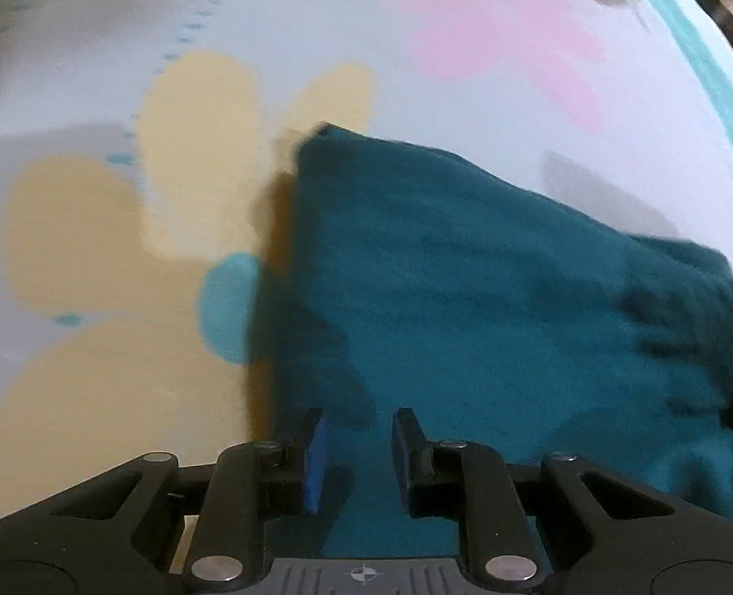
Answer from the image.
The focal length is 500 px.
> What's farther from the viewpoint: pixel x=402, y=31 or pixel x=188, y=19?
pixel x=402, y=31
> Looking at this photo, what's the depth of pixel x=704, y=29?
approximately 609 millimetres
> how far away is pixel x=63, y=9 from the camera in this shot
approximately 240 millimetres
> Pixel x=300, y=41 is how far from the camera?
approximately 266 millimetres
